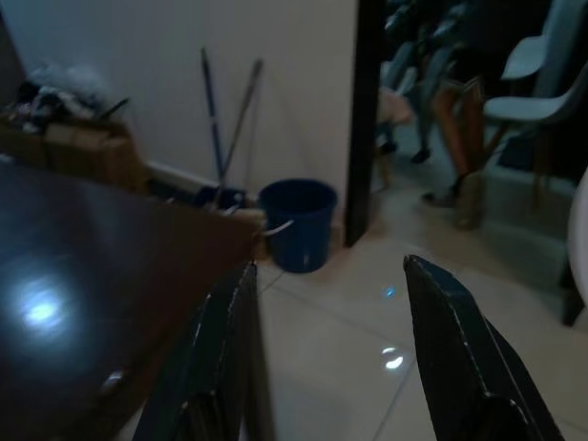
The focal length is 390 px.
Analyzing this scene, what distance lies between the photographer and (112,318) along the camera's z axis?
36.2 cm

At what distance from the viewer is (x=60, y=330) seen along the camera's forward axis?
1.152ft

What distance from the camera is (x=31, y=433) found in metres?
0.269

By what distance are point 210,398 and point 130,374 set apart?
29.0 centimetres

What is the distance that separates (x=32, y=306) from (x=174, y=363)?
0.387 metres

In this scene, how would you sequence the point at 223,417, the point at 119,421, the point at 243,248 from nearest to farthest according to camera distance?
the point at 223,417
the point at 119,421
the point at 243,248

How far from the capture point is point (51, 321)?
36.2cm

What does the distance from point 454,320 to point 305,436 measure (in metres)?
0.950

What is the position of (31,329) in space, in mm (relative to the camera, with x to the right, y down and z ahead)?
(-239, 100, 353)

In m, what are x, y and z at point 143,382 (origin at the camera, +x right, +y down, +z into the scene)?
(-0.128, 0.138, 0.328)

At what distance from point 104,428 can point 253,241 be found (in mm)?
236

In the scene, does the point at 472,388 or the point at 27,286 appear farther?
the point at 27,286

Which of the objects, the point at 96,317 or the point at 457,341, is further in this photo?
the point at 96,317

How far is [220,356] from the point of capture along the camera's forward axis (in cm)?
7.2

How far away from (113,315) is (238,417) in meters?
0.328

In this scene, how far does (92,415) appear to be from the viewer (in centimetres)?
28.4

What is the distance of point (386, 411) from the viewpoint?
947mm

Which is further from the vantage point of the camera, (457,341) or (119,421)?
(119,421)

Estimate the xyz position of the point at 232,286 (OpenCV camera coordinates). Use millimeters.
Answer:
(-15, 16, 93)

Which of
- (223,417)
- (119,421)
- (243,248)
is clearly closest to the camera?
(223,417)

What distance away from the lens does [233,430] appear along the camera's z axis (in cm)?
7.6

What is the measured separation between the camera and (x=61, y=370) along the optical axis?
314mm

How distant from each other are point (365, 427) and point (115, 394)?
77.6cm
